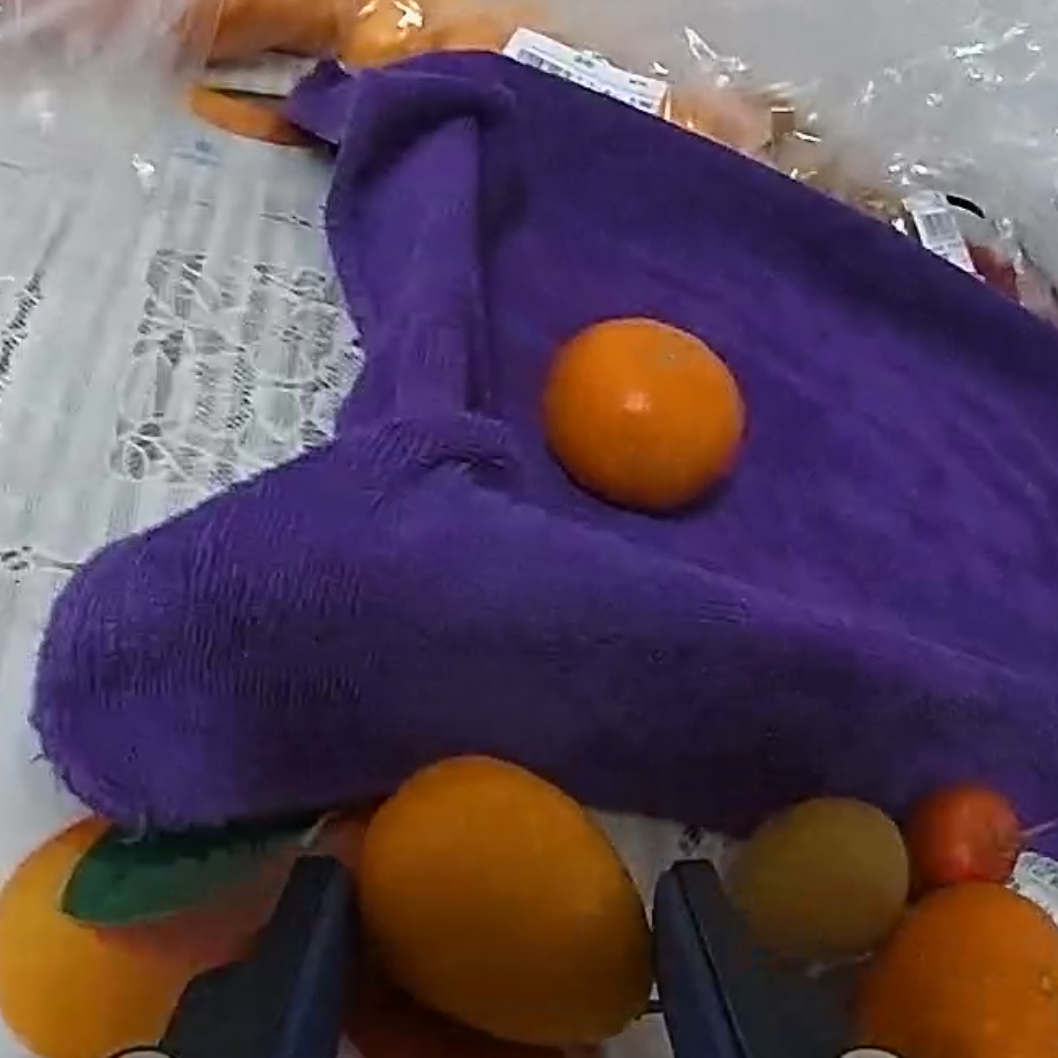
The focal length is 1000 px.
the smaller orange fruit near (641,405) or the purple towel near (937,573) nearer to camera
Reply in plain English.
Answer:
When the smaller orange fruit near (641,405) and the purple towel near (937,573) are compared by distance to the camera, the closer is the smaller orange fruit.
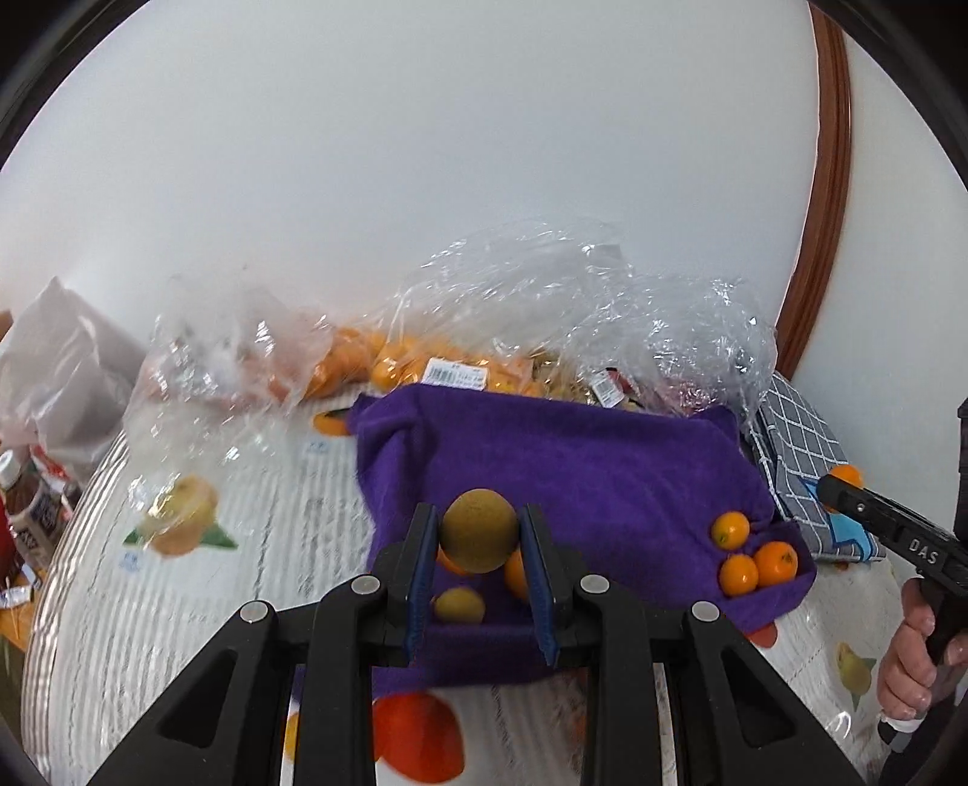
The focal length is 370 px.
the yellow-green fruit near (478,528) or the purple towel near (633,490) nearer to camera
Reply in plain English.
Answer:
When the yellow-green fruit near (478,528) and the purple towel near (633,490) are compared by distance to the camera, the closer is the yellow-green fruit.
